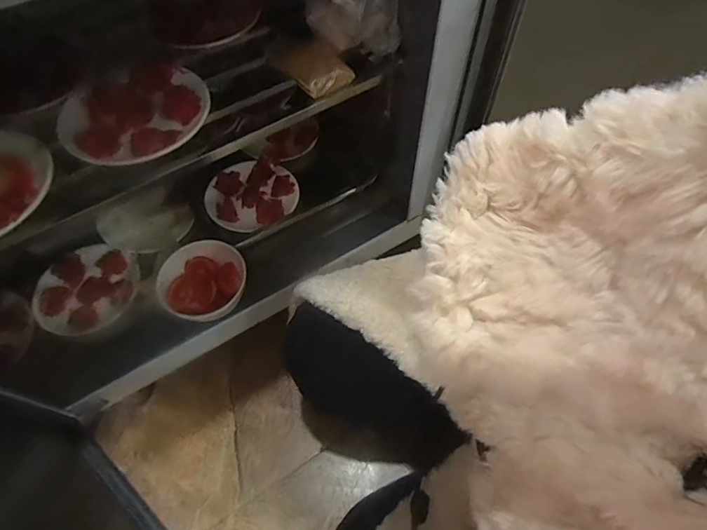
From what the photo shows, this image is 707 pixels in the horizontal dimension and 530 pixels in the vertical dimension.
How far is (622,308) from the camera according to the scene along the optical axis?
104 millimetres

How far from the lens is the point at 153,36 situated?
60.6 cm

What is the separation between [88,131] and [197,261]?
262mm

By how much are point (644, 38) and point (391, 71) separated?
0.982 feet

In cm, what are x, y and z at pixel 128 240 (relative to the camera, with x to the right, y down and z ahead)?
(-41.3, -4.6, 77.8)

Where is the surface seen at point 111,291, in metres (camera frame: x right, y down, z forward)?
(-0.413, 0.045, 0.726)

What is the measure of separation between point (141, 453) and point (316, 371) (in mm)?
484

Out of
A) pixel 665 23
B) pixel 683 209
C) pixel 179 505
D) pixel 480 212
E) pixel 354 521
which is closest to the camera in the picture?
pixel 683 209

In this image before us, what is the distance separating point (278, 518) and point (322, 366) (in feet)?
1.247

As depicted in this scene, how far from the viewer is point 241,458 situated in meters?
0.784

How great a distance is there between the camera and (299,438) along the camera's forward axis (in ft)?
2.643

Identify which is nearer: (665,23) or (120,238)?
(665,23)

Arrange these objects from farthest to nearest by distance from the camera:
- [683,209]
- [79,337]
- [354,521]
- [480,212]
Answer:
[79,337], [354,521], [480,212], [683,209]

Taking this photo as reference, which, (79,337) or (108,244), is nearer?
(79,337)

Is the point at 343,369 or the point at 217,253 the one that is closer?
the point at 343,369

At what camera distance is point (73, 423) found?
0.590m

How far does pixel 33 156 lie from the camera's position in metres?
0.463

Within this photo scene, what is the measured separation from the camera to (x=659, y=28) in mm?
473

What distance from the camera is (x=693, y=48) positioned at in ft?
1.561

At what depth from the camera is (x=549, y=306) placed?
4.68 inches

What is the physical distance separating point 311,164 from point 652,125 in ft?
2.604

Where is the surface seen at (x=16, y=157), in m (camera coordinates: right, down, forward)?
(-0.365, -0.117, 0.461)

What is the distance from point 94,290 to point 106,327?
8.3cm
